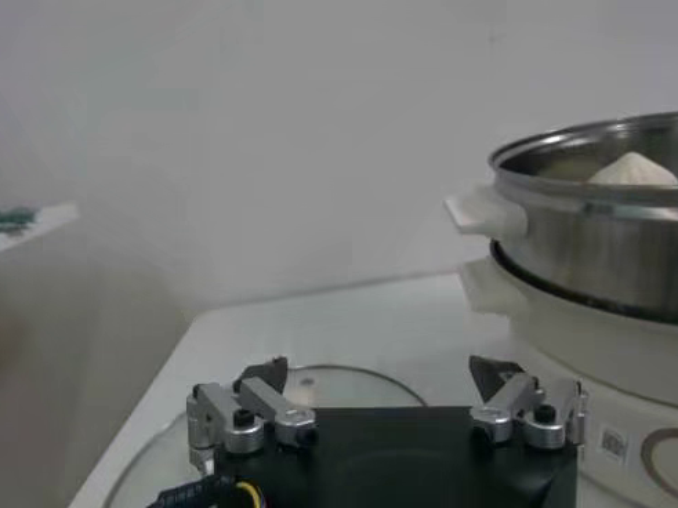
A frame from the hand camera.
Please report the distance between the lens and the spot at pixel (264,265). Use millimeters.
about 713 mm

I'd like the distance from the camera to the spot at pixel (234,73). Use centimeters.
about 62.1 cm

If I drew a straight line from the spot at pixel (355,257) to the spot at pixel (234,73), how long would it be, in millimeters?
about 313 mm

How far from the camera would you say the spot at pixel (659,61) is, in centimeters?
about 60.5 cm

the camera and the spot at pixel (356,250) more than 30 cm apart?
yes

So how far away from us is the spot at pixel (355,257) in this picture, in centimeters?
about 70.7 cm

